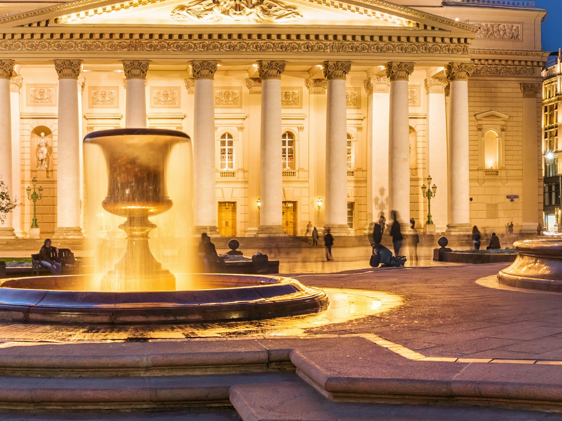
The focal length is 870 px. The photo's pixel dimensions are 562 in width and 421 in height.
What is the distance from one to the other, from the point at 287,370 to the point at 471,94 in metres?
45.0

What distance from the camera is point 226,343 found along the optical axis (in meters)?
8.16

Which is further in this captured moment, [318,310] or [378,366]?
[318,310]

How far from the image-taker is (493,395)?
614 cm

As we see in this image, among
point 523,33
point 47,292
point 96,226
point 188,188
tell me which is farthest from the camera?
point 523,33

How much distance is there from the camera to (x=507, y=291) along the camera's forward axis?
14.2 m

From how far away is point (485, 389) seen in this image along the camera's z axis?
616 cm

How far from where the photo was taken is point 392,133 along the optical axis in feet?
138

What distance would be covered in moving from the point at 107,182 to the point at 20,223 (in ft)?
107

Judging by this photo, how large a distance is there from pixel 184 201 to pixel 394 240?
14.2 metres

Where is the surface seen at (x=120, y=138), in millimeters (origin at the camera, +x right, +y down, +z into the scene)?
(-2457, -1111, 13214)

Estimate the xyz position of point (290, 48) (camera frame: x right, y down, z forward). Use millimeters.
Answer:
(427, -7604, 40679)

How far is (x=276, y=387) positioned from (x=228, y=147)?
134ft

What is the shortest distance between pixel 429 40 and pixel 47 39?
706 inches

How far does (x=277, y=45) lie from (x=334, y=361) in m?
34.6

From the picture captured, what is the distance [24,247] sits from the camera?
41.2 m

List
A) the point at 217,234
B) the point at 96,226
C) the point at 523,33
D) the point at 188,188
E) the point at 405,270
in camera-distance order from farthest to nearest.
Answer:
the point at 523,33 → the point at 217,234 → the point at 96,226 → the point at 405,270 → the point at 188,188

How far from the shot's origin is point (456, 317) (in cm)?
1071

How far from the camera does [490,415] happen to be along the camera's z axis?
6044mm

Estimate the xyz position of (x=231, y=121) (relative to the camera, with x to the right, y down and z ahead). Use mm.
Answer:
(-2693, -4864, 47026)

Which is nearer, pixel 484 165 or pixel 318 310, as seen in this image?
pixel 318 310

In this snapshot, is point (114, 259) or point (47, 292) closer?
point (47, 292)

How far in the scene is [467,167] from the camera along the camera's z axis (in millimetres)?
45371
